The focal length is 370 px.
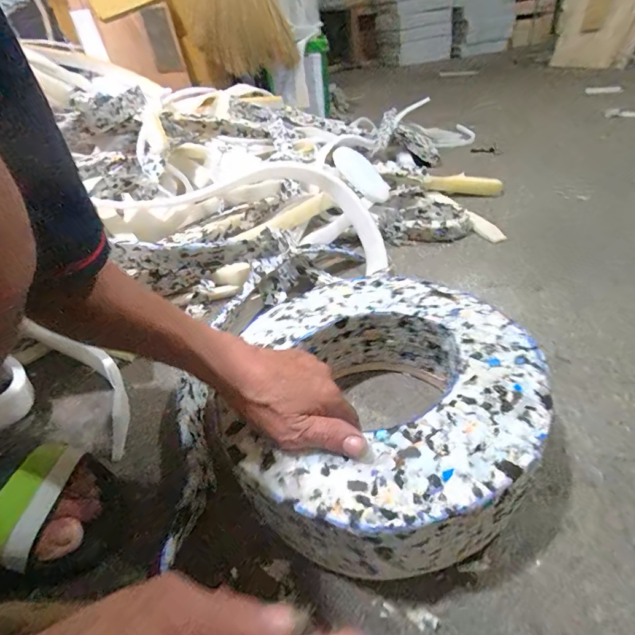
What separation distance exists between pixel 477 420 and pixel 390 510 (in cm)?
10.3

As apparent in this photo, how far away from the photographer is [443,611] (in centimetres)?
27.5

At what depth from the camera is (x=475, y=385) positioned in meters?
0.320

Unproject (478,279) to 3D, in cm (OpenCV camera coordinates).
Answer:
(28.3, -6.6, 64.7)

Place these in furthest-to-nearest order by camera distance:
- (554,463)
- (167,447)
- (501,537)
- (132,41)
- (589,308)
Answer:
1. (132,41)
2. (589,308)
3. (167,447)
4. (554,463)
5. (501,537)

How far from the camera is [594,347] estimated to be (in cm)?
47.9

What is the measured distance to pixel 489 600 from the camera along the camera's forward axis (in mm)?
278

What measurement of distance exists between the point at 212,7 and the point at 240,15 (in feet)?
0.272

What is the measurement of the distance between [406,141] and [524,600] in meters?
1.098

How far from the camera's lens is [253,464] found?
284 millimetres

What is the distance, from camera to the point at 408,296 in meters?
0.436

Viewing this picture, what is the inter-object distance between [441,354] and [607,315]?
0.966 feet

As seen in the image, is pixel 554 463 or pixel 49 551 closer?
pixel 49 551

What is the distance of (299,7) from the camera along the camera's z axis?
1391mm

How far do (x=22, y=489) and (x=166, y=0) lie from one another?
1.342 meters

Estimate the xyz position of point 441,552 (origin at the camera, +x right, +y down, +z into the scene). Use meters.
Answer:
(0.091, 0.172, 0.270)

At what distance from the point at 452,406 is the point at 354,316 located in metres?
0.150

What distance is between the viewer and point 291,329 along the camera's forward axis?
413 mm

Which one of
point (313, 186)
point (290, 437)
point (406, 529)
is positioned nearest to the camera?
point (406, 529)

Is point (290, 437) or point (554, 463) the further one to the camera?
point (554, 463)

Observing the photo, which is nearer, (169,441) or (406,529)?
(406,529)

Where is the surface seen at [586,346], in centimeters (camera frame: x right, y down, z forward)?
(35.2, 3.8, 48.2)

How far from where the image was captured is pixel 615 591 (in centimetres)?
27.6
